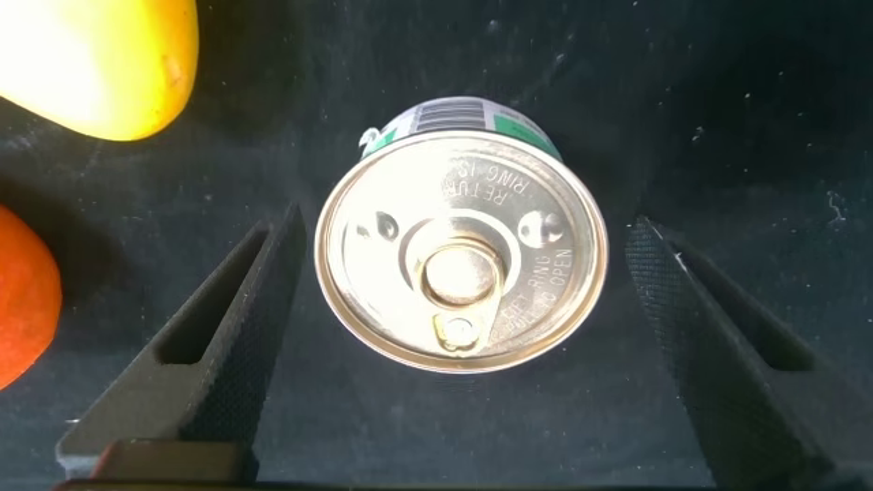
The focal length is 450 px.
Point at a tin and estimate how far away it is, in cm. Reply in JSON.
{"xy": [461, 247], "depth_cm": 9.2}
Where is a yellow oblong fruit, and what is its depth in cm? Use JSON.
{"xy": [98, 55], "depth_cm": 8.0}
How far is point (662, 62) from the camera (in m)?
0.10
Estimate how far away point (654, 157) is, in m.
0.12
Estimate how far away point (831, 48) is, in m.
0.10
